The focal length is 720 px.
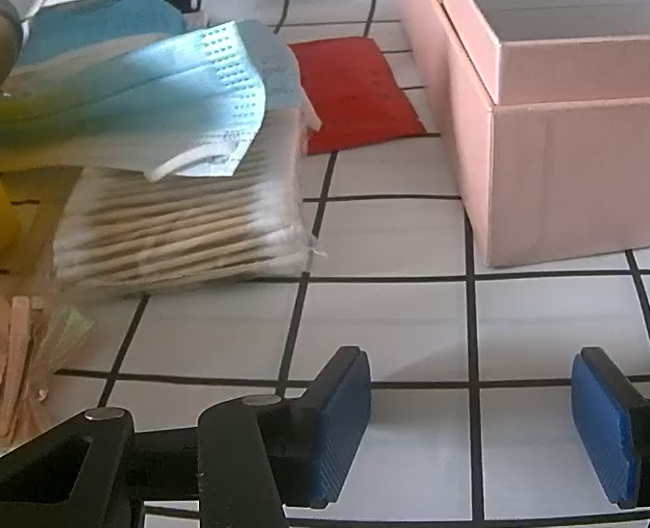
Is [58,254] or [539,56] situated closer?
[539,56]

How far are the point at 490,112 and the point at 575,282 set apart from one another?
5.3 centimetres

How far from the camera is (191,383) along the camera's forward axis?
0.178m

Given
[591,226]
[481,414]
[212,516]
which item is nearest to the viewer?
[212,516]

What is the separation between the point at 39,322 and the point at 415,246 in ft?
0.355

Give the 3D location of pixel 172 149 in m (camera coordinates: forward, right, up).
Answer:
(0.205, -0.045, 0.032)

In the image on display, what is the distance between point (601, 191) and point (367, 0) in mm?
226

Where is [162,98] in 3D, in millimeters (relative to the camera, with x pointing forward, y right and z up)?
(208, -50, 48)

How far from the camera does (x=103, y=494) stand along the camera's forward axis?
0.077 m

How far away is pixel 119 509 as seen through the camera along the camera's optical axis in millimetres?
81

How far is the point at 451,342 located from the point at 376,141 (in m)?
0.102

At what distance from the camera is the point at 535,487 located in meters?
0.139

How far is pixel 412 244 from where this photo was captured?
20.6 centimetres

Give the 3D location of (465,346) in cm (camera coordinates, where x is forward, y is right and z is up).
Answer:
(17.2, 3.4, -2.0)

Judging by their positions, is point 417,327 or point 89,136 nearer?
point 417,327

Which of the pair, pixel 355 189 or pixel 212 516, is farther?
pixel 355 189

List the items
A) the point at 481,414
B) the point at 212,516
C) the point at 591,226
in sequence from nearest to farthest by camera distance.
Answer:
the point at 212,516 < the point at 481,414 < the point at 591,226

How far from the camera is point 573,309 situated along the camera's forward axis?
6.98 inches

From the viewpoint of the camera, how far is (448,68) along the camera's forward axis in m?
0.220

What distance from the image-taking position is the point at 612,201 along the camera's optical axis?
0.184m

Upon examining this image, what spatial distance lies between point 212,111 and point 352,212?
53 millimetres

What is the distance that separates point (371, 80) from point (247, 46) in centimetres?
10.6

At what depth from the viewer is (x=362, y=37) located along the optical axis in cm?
32.8
